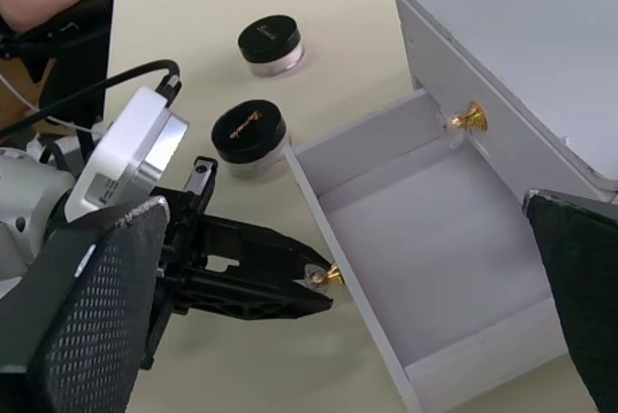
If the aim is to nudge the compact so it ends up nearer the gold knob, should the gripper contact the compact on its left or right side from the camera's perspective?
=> left
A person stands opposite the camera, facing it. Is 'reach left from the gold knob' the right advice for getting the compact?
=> no
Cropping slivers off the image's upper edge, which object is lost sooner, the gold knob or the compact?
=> the compact
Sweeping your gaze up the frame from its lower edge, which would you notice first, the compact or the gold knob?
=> the gold knob
